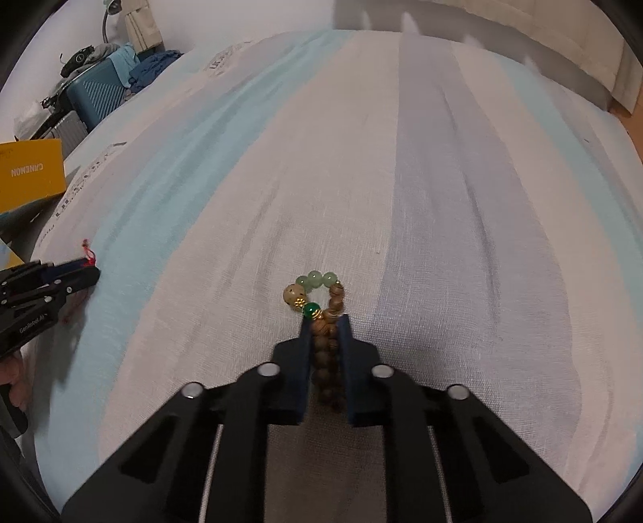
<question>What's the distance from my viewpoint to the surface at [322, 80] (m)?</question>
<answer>about 0.328 m</answer>
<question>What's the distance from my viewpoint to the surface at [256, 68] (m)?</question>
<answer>about 0.418 m</answer>
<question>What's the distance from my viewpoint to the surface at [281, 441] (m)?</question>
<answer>about 0.090 m</answer>
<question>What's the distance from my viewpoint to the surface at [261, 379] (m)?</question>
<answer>about 0.070 m</answer>
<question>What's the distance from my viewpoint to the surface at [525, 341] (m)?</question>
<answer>about 0.105 m</answer>
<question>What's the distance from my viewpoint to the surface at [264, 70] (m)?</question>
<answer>about 0.398 m</answer>
